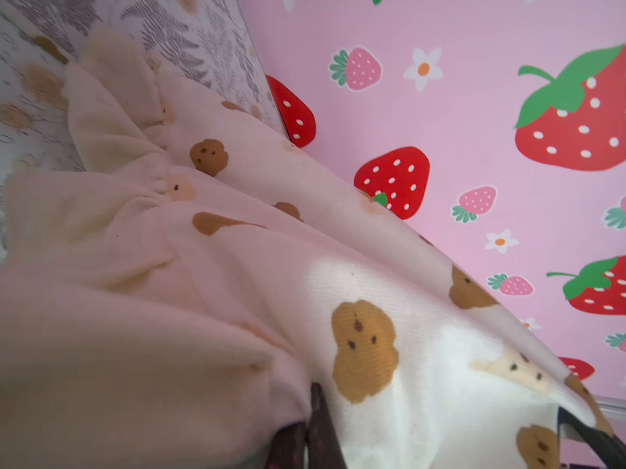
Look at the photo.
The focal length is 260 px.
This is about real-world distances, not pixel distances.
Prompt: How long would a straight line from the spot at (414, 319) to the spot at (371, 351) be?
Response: Looks like 2.4cm.

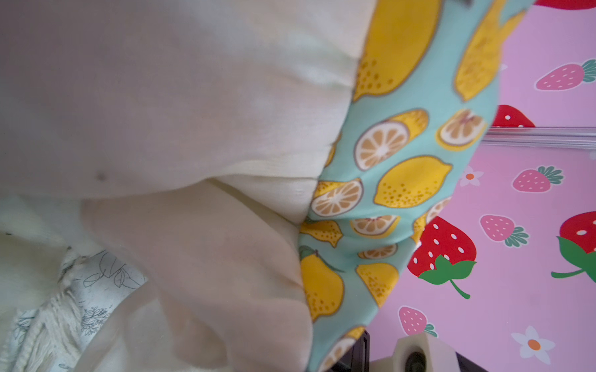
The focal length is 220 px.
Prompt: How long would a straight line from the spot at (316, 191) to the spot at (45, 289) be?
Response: Looks like 15.6cm.

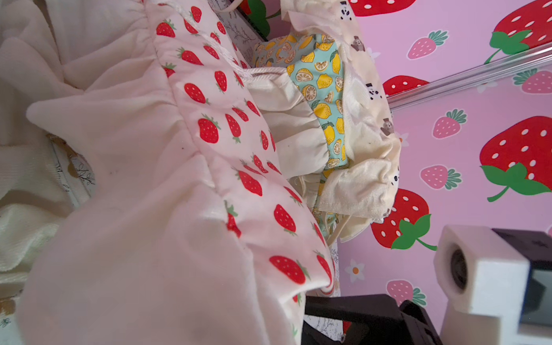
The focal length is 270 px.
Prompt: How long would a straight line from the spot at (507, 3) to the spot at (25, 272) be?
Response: Looks like 88.1cm.

